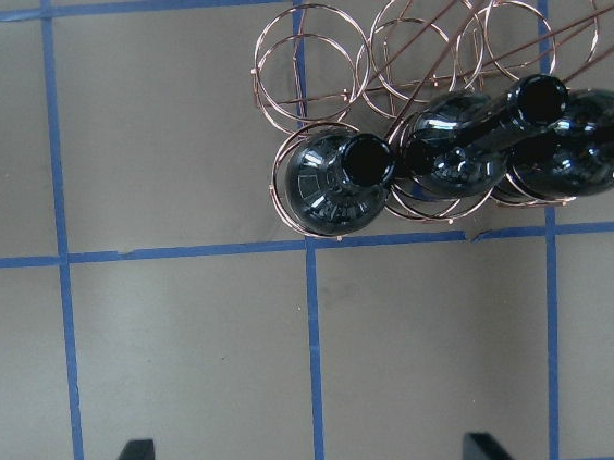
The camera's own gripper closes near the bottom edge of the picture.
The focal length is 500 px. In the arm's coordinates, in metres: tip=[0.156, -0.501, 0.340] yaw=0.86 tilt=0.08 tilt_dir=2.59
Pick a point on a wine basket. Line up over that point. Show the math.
Wine basket: pixel (385, 75)
Where the gripper would land: (285, 312)
Error right in the image: about 0.101 m
Error up in the image: about 0.231 m
Image right, in the arm's axes = (cos(yaw), sin(yaw)) = (cos(0.86), sin(0.86)) = (0.652, 0.758)
Image up, in the arm's axes = (-sin(yaw), cos(yaw)) = (-0.758, 0.652)
Move = error right * image right + error up * image up = 0.101 * (0.652, 0.758) + 0.231 * (-0.758, 0.652) = (-0.109, 0.227) m
Goal = tip + move = (0.156, -0.501) + (-0.109, 0.227) = (0.047, -0.274) m
Length of the move = sqrt((-0.109)^2 + 0.227^2) = 0.252 m
Lined up already (within 0.02 m)? 0.252 >= 0.02, so no
